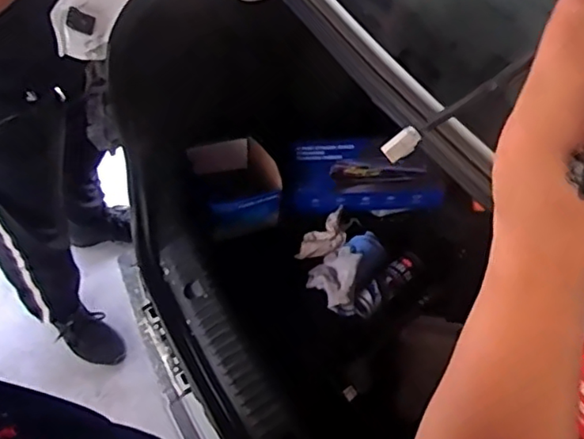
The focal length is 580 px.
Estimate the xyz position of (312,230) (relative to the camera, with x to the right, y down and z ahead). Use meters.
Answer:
(0.044, 0.022, 1.229)

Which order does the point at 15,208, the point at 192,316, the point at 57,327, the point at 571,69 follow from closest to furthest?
the point at 571,69
the point at 192,316
the point at 15,208
the point at 57,327

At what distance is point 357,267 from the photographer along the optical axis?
111.9 centimetres

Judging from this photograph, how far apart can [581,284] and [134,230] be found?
0.856 meters

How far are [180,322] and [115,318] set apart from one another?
0.882 metres

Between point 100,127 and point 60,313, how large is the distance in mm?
808

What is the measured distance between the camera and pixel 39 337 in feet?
5.629

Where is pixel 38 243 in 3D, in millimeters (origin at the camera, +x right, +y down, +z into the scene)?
(-575, 55, 1325)

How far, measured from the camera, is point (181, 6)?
909 mm

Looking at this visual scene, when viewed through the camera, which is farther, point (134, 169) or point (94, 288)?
point (94, 288)

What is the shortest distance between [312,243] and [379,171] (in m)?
0.211

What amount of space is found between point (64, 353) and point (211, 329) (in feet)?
3.090

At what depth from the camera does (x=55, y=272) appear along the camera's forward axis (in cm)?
154.1

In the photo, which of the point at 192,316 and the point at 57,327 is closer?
the point at 192,316

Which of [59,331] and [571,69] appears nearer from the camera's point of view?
[571,69]

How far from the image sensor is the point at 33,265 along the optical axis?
138.2 centimetres

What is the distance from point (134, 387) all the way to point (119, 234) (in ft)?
1.636

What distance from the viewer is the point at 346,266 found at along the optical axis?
44.29 inches

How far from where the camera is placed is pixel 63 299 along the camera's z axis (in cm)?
161.5

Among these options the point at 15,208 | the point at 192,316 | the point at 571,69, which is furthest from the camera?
the point at 15,208

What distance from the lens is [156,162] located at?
1023 millimetres

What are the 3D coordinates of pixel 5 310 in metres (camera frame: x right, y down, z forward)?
(-0.861, 0.272, 1.756)

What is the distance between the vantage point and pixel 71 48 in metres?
0.889
